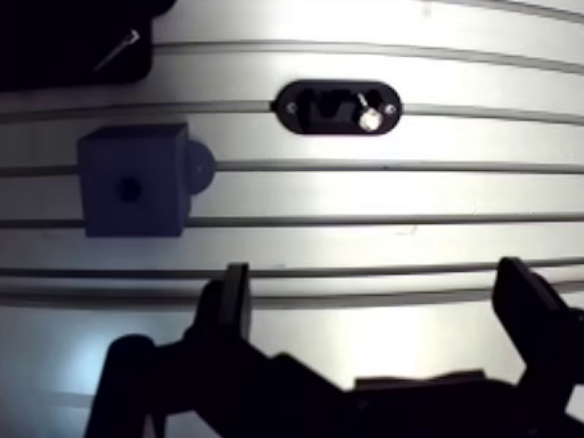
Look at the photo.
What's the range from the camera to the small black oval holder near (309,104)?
40.3 centimetres.
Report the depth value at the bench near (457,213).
45.8 centimetres.
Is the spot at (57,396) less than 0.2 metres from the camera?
No.
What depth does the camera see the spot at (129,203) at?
35.9 centimetres.
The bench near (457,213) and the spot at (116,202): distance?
30.0 centimetres.
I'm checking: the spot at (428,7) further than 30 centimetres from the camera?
Yes.
